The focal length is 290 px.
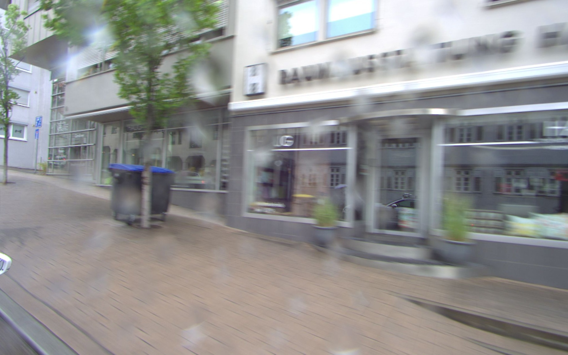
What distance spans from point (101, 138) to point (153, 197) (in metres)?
8.34

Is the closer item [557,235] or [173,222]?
[557,235]

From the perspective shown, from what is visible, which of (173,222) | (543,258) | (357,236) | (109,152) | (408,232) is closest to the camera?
(543,258)

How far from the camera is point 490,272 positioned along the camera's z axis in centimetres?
483

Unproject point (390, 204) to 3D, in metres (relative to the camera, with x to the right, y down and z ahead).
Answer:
(3.34, 0.58, 9.27)

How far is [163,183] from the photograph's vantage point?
7.12m

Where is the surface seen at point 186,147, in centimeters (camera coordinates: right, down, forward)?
(-487, -179, 1436)

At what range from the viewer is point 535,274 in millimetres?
4618

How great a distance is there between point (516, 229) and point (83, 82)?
46.1 ft

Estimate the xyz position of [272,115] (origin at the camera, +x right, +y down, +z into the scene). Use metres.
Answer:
(-0.31, -1.60, 6.97)

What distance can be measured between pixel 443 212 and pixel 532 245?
1330 mm

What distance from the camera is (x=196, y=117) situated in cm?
1045

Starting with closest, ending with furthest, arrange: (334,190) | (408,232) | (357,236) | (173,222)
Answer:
(357,236), (408,232), (173,222), (334,190)

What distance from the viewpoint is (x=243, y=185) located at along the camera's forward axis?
729 centimetres

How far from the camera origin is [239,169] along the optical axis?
7.38m

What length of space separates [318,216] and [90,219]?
5.38 meters

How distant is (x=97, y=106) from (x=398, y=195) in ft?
36.3

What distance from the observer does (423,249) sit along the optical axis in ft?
20.3

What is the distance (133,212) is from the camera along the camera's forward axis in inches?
260

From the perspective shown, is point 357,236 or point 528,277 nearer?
point 528,277

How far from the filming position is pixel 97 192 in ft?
38.2

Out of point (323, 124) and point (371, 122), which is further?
point (323, 124)

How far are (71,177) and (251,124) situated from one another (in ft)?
42.5
